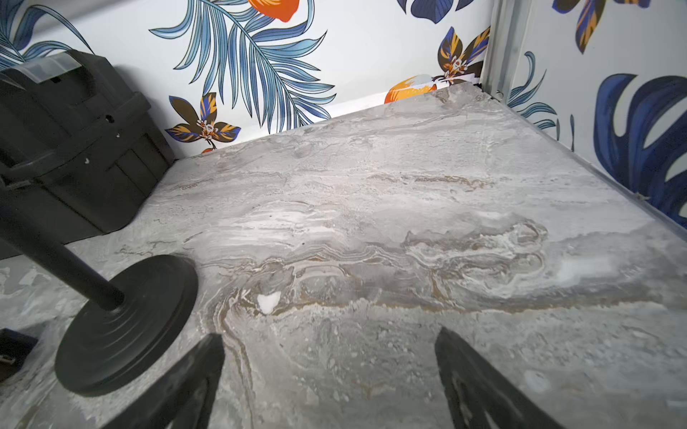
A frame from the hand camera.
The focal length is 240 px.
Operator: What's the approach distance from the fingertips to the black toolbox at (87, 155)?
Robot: The black toolbox at (87, 155) is 22.7 centimeters ahead.
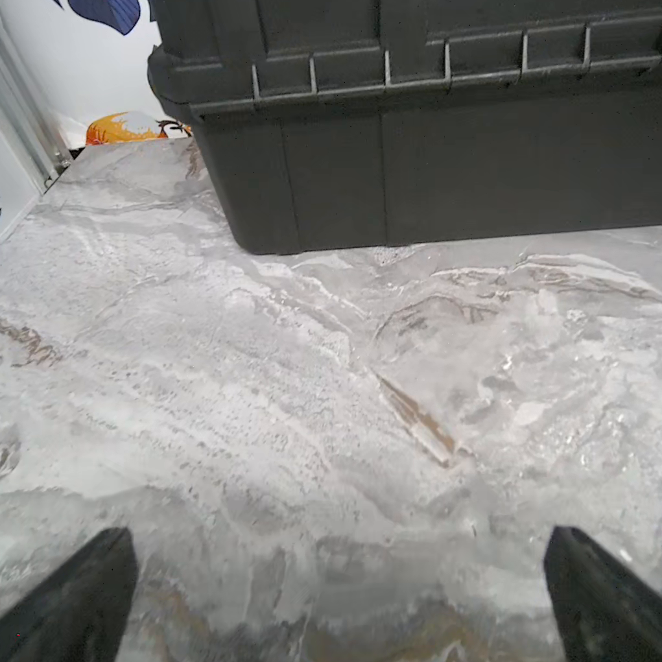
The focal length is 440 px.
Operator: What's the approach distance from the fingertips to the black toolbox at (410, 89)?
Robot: The black toolbox at (410, 89) is 14.2 centimeters ahead.
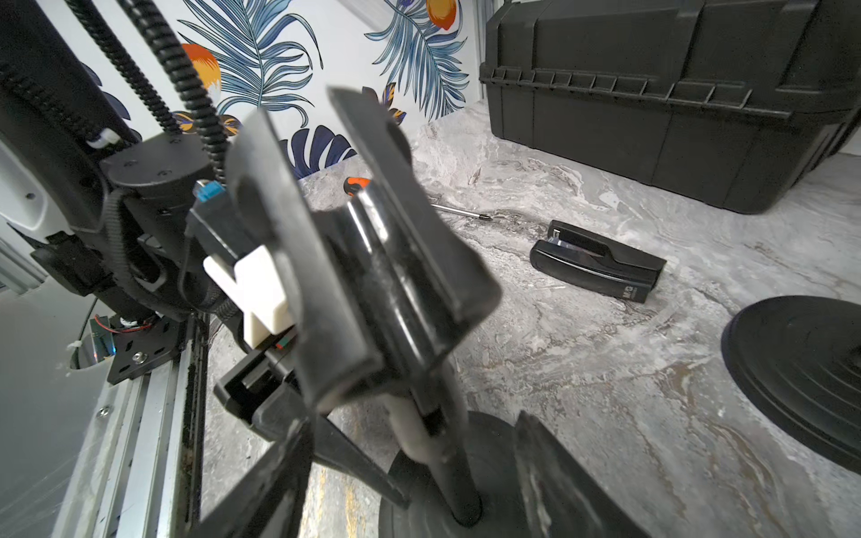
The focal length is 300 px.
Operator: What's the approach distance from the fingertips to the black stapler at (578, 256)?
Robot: The black stapler at (578, 256) is 19.0 centimeters ahead.
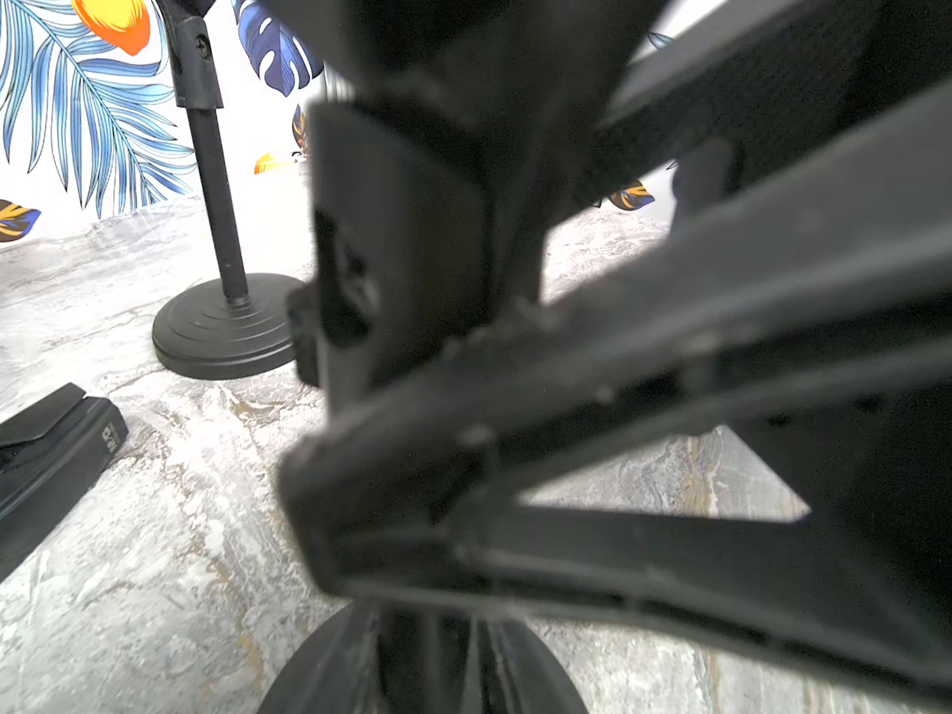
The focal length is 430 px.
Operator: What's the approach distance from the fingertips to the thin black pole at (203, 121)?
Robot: The thin black pole at (203, 121) is 21.5 centimeters ahead.
